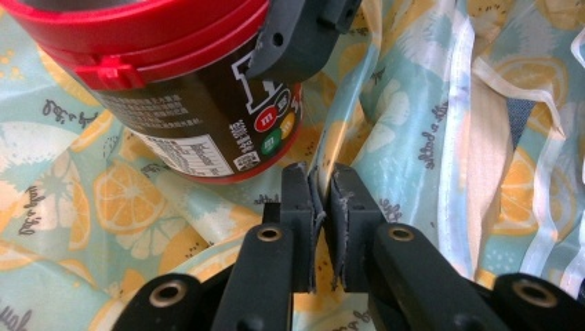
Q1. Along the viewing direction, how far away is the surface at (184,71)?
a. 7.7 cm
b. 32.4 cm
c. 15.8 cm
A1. a

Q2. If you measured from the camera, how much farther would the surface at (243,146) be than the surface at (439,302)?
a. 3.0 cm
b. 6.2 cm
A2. b

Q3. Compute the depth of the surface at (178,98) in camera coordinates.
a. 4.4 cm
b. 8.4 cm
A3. b

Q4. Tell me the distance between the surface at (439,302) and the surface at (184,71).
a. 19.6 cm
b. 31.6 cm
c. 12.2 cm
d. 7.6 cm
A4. d

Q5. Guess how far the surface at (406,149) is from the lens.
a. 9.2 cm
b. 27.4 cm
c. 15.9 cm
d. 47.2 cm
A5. a

